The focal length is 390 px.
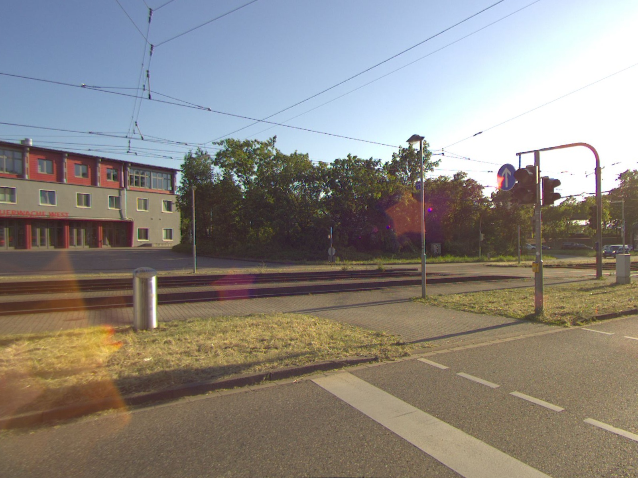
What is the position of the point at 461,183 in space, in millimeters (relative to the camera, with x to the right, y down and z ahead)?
(19638, -7317, 53109)

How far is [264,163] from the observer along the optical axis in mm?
47199

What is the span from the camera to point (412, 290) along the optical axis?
11822 millimetres

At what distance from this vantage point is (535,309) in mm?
8037

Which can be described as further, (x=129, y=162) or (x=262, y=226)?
(x=129, y=162)

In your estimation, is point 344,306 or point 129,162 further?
point 129,162

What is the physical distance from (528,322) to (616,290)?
7.11m

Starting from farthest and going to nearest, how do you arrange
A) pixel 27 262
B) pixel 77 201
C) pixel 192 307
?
1. pixel 77 201
2. pixel 27 262
3. pixel 192 307

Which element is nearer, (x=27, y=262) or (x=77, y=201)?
(x=27, y=262)

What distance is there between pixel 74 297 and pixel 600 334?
12.7m

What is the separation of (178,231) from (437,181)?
4130 cm

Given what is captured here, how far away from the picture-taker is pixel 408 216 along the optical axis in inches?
2058

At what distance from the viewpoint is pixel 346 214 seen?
4617 cm

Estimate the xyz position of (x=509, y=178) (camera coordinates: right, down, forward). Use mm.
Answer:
(4351, -1327, 8716)

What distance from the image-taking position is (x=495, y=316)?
779 cm

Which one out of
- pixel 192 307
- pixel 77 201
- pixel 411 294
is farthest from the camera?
pixel 77 201

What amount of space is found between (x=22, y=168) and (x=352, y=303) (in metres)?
54.5

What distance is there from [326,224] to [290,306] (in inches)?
1324

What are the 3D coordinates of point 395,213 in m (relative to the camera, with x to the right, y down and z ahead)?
(8.85, -2.83, 44.55)

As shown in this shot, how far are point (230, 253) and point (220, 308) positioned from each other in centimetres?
3414

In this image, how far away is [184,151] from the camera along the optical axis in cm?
4745

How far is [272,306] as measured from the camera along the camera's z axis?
9.20 metres

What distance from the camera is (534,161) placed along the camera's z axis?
26.5 ft
